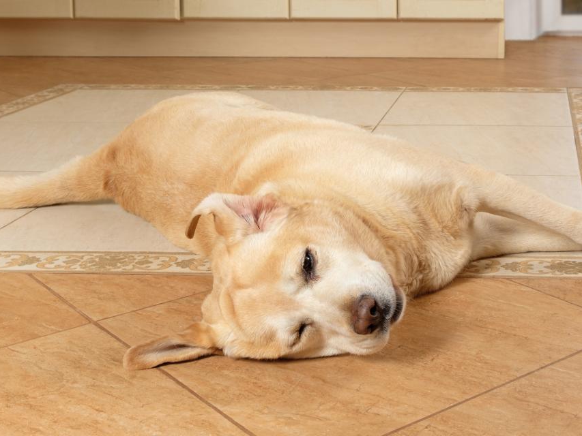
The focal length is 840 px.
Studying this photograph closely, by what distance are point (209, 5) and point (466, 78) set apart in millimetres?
1923

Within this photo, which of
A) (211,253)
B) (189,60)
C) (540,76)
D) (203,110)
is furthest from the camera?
(189,60)

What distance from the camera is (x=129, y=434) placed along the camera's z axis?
4.94 ft

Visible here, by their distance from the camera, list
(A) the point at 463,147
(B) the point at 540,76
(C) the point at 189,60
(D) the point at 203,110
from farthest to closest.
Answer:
(C) the point at 189,60 > (B) the point at 540,76 > (A) the point at 463,147 > (D) the point at 203,110

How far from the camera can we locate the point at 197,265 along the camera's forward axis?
7.44 ft

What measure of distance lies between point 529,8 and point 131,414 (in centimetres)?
526

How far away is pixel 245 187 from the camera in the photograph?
6.43ft

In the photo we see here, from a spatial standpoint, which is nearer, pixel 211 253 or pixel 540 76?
pixel 211 253

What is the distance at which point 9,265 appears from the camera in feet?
7.74

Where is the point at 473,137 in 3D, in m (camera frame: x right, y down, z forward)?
(0.74, -0.33, 3.37)

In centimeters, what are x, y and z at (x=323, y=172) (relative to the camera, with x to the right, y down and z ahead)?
(7, -11, 191)

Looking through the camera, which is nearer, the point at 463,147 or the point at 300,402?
the point at 300,402

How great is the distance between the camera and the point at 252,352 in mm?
1663

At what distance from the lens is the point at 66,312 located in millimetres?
2050

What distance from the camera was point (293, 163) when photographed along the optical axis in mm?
1960

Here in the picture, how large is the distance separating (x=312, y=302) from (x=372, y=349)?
0.16 m

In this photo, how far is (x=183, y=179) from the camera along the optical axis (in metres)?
2.21

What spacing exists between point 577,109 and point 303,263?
2622mm

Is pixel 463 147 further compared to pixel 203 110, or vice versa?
pixel 463 147

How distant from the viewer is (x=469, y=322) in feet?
5.99

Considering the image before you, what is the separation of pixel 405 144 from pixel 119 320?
818mm

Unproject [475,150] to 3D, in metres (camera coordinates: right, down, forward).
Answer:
(0.71, -0.26, 3.18)

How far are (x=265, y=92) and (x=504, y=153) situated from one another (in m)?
1.82
